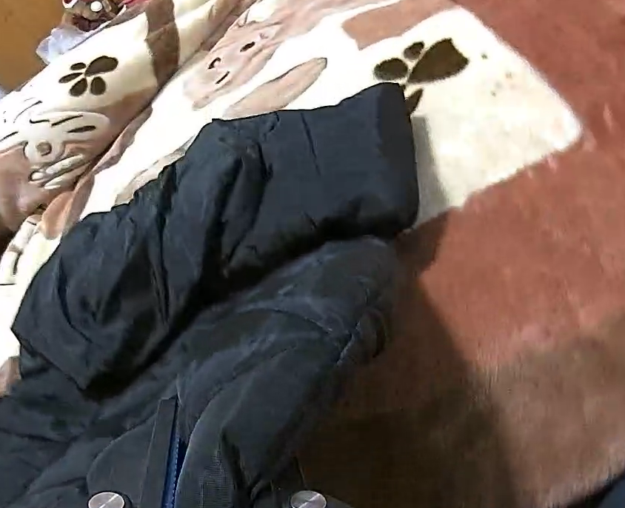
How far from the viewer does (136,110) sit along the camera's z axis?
88.3cm

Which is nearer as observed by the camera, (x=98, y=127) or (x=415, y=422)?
(x=415, y=422)

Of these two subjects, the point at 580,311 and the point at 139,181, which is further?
the point at 139,181

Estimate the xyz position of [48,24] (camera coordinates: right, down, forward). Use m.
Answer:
(-1.387, -1.367, 2.024)

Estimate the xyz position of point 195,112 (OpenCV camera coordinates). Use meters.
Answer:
(-0.191, -0.249, 0.743)

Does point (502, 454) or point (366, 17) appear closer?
point (502, 454)

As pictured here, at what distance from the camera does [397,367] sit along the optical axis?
0.283 metres

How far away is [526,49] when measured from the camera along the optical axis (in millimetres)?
359

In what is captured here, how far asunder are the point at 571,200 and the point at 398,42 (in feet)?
1.028

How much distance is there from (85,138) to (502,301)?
858 millimetres

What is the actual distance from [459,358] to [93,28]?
7.885 ft

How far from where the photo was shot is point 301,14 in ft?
2.363

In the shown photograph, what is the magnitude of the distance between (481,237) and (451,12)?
310 millimetres

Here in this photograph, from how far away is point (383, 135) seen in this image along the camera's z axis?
1.059ft

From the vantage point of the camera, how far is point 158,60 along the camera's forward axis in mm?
861

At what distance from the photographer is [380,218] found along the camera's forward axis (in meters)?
0.284

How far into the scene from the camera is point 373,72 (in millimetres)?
499

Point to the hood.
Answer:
(279, 189)
